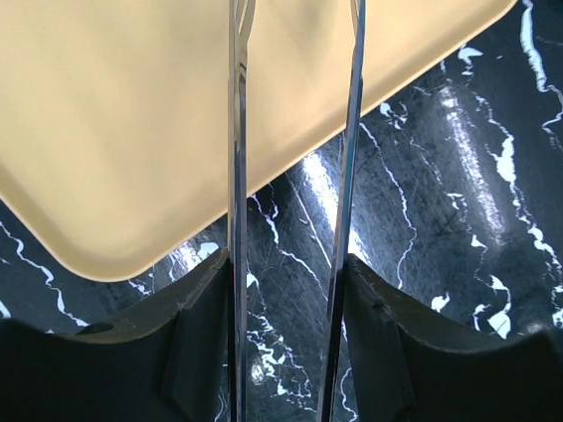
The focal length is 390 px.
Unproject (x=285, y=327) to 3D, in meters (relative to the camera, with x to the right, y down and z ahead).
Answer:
(0.003, 0.075, 0.249)

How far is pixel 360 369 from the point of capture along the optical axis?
10.9 centimetres

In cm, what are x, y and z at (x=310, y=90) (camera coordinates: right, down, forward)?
(1.6, -6.7, 21.6)

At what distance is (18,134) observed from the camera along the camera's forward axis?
0.212 m

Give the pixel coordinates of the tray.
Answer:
(122,117)

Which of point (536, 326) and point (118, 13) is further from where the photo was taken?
point (536, 326)

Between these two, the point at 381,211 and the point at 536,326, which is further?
the point at 536,326

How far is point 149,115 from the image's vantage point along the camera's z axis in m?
0.215

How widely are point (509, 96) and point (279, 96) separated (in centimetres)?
13.8

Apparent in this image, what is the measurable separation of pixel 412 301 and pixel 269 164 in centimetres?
14.1

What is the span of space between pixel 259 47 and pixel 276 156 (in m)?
0.060

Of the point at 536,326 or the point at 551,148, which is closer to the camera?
the point at 551,148

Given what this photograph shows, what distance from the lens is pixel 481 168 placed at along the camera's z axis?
0.767 ft

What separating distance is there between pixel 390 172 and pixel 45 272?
215 millimetres

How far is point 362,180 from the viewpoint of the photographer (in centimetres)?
23.1

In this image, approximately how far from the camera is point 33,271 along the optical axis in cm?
23.2

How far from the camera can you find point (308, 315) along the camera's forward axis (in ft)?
0.814

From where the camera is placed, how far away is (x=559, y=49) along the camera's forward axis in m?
0.221
